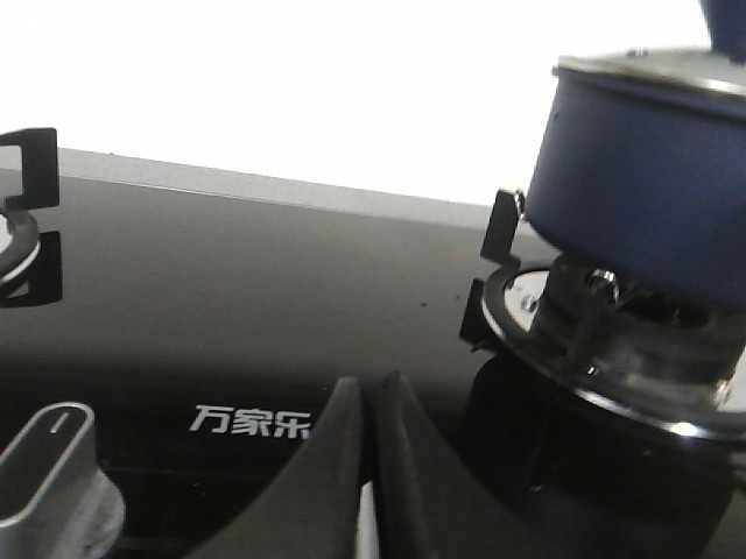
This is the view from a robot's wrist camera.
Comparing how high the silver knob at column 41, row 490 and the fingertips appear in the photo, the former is lower.
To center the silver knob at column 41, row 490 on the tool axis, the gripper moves 75 mm left and 24 mm down.
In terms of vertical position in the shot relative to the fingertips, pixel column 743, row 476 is further down.
